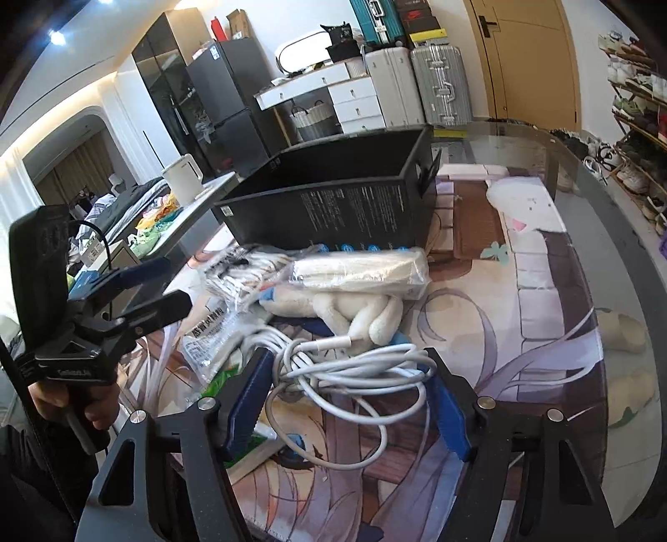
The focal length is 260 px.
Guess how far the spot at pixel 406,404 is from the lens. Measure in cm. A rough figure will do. Measured from the camera, the spot at pixel 406,404 is 12 cm away.
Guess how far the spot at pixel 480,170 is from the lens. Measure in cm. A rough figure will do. Measured from the camera, the spot at pixel 480,170 is 26 cm away.
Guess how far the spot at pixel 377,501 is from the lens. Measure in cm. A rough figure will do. Measured from the camera, the spot at pixel 377,501 is 9 cm away.
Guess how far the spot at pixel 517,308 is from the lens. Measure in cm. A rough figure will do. Measured from the camera, the spot at pixel 517,308 is 13 cm away.
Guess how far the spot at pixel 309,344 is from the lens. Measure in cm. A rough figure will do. Measured from the camera, the spot at pixel 309,344 is 12 cm away.
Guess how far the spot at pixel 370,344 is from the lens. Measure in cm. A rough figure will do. Measured from the camera, the spot at pixel 370,344 is 13 cm away.
